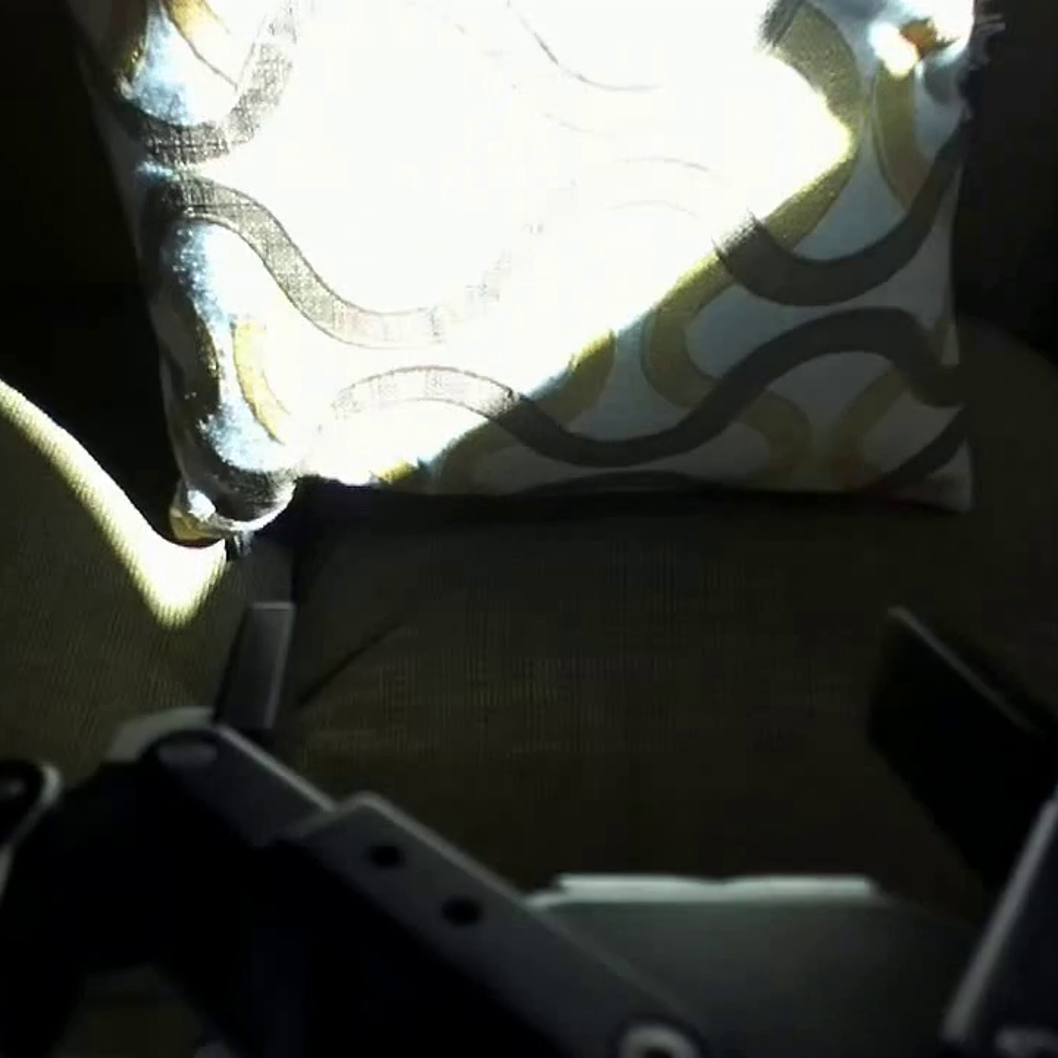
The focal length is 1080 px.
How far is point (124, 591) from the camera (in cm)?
63.3
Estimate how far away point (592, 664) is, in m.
0.571
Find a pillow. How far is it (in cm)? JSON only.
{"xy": [542, 229], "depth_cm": 50.6}
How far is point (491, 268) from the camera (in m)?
0.525
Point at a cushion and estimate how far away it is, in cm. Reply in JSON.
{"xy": [582, 678], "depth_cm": 56.9}
